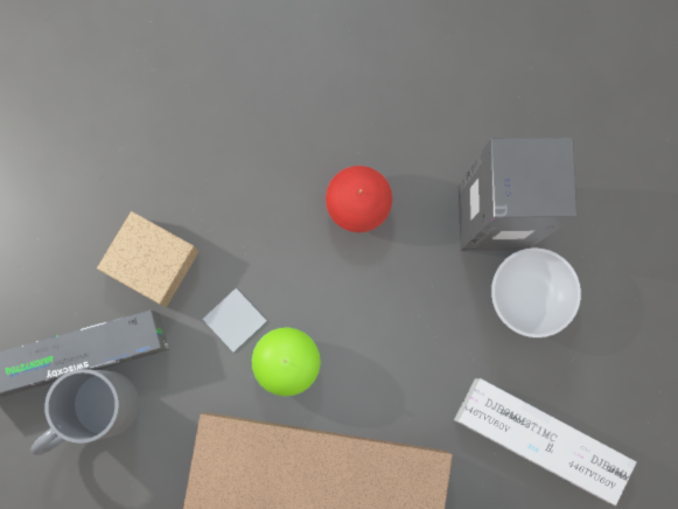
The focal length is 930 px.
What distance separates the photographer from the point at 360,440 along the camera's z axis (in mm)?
876

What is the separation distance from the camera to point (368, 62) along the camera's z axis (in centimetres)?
98.6

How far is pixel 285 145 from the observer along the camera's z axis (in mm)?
972

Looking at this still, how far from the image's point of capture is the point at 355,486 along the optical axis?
2.856 feet

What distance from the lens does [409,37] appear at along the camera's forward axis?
0.991 meters

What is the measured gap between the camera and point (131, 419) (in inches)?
35.96

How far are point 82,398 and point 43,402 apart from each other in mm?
39

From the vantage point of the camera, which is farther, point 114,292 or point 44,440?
point 114,292

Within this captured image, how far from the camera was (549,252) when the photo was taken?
93.0 cm

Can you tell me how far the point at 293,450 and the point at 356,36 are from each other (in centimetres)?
43.5

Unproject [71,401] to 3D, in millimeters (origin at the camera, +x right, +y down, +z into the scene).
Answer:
(-262, 144, 915)

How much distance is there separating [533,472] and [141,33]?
0.608 metres

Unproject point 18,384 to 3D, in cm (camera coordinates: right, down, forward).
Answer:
(-30.4, 12.3, 88.7)

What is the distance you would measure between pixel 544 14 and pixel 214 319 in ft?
1.563

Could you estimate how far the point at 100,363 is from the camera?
0.891 metres

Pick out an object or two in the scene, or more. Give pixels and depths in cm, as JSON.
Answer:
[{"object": "bowl", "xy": [536, 292], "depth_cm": 95.1}, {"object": "tile", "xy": [235, 320], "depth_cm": 94.3}, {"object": "box", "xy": [148, 259], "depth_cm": 91.2}]

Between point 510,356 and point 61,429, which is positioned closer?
point 61,429
